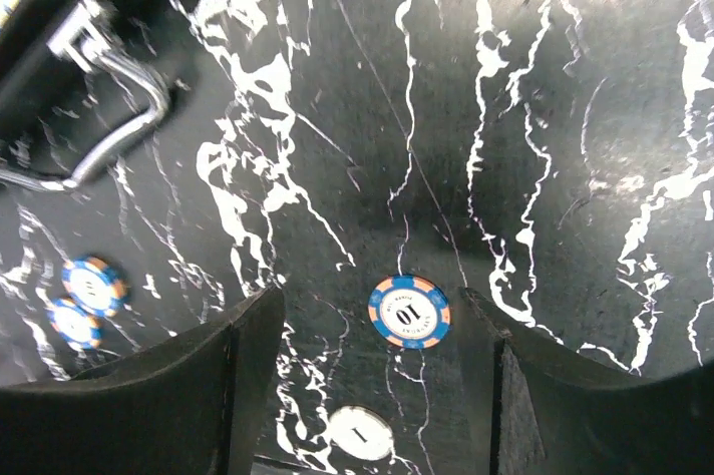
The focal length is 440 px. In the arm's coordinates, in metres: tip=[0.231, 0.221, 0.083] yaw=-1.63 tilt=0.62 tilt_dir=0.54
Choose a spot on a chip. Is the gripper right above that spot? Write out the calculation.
Chip: at (407, 305)
Spot straight below the gripper: (412, 245)
Offset right in the image ≈ -0.002 m
Offset up in the image ≈ -0.030 m
Image right, in the arm's axes = (cos(yaw), sin(yaw)) = (cos(-1.63), sin(-1.63)) = (-0.059, -0.998)
Image up, in the arm's axes = (-sin(yaw), cos(yaw)) = (0.998, -0.059)
Move = offset right × image right + offset up × image up = -0.002 × (-0.059, -0.998) + (-0.030) × (0.998, -0.059) = (-0.030, 0.004) m
Target = tip + move = (0.231, 0.221) + (-0.030, 0.004) = (0.201, 0.225) m
Length of the move = √((-0.030)² + 0.004²) = 0.030 m
Lined up (within 0.02 m)? 0.030 ≥ 0.02, so no
